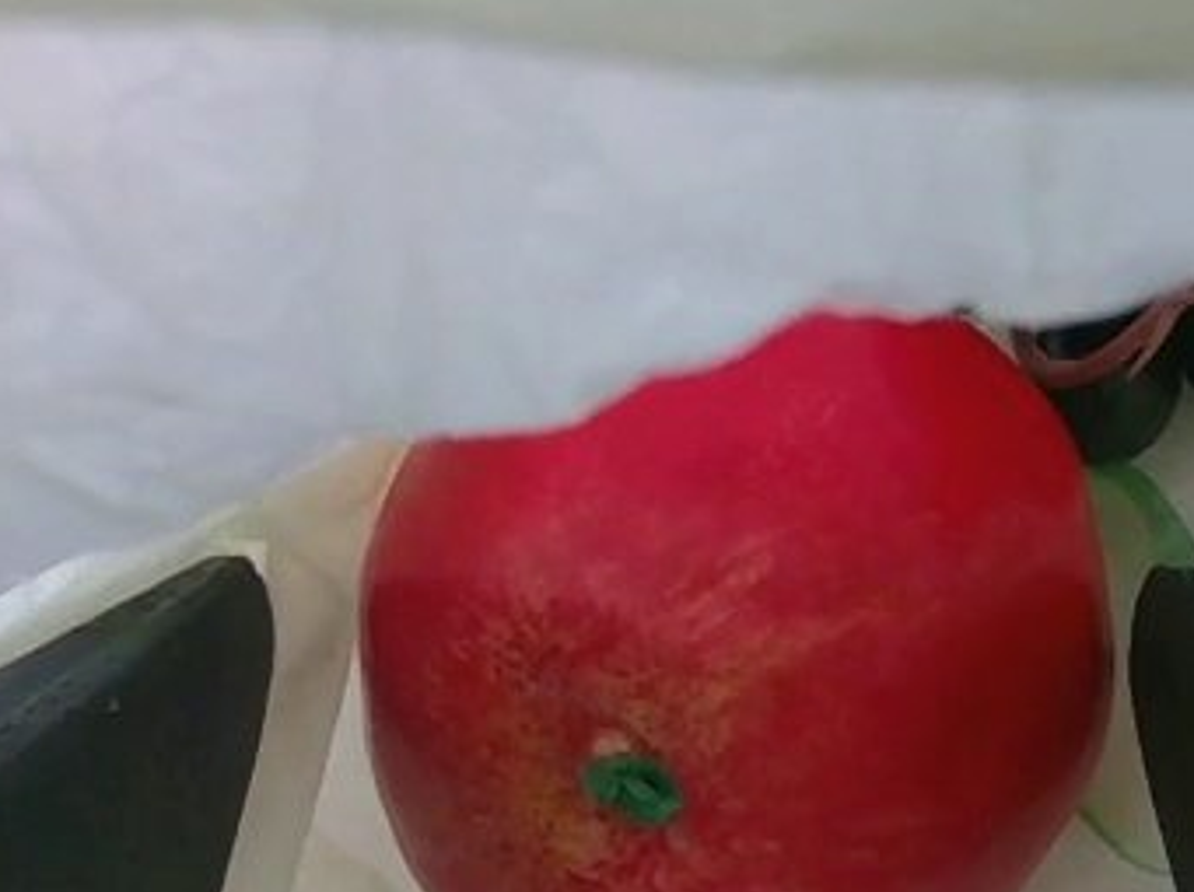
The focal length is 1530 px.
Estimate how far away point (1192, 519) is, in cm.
17.6
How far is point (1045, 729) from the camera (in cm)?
12.5
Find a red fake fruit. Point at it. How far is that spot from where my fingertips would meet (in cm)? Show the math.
Where the fingertips would meet: at (696, 600), depth ≈ 14.9 cm
Red fake fruit: at (733, 610), depth ≈ 11.8 cm
Ahead = object depth - fingertip depth = 11.8 - 14.9 = -3.1 cm
Right of the fingertips ≈ 0.3 cm
Down from the fingertips ≈ -0.3 cm
Distance = sqrt(ahead^2 + right^2 + down^2) = sqrt((-3.1)^2 + 0.3^2 + (-0.3)^2) = 3.1 cm
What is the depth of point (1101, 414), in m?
0.167
